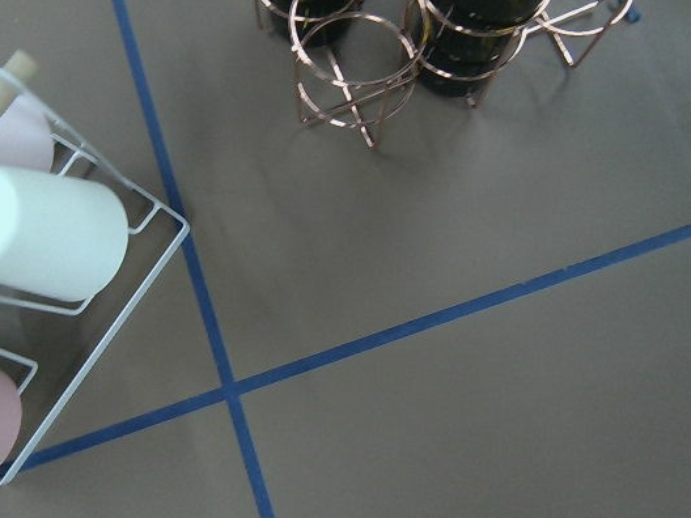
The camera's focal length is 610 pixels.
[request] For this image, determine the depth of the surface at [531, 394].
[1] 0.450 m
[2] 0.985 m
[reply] [1] 0.450 m
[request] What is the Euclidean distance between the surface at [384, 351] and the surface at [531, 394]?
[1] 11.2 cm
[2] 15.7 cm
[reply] [1] 11.2 cm
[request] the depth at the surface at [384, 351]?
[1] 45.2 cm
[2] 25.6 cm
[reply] [1] 45.2 cm
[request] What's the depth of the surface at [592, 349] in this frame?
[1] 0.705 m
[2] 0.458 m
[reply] [2] 0.458 m
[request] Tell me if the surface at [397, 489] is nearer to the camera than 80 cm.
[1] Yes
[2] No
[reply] [1] Yes
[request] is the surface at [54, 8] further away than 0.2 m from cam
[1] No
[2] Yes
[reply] [2] Yes
